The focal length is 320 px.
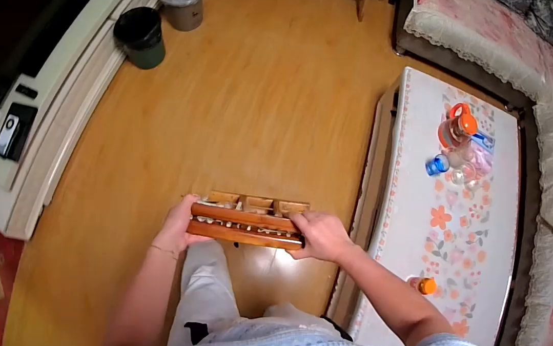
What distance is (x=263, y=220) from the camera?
62.1 cm

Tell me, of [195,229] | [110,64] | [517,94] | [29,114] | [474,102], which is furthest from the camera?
[517,94]

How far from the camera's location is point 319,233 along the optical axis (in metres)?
0.575

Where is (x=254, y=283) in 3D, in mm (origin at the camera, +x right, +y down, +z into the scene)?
(-93, 486, 1310)

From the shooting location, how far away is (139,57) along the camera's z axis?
1395 millimetres

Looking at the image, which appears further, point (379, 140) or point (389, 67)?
point (389, 67)

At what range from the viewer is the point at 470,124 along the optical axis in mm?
1028

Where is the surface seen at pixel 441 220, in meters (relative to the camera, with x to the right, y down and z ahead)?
(0.620, 0.189, 1.061)

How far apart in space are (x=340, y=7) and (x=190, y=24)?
0.933 meters

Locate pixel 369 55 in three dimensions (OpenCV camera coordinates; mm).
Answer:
(557, -683, 1708)

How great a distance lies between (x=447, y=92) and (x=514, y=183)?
1.751ft

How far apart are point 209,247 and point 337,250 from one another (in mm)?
757

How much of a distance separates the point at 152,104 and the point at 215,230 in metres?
1.127

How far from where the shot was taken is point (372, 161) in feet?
4.678

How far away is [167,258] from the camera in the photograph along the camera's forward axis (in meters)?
0.498

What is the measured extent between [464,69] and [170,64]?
167.8 cm

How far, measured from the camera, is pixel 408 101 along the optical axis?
1168mm

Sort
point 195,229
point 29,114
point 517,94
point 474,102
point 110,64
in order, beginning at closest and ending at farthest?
1. point 195,229
2. point 29,114
3. point 474,102
4. point 110,64
5. point 517,94

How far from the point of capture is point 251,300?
4.273ft

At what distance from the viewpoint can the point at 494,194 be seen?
1123 millimetres

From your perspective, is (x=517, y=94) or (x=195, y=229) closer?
(x=195, y=229)

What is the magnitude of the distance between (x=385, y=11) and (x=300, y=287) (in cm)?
174.1

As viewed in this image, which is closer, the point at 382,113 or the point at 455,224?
the point at 455,224
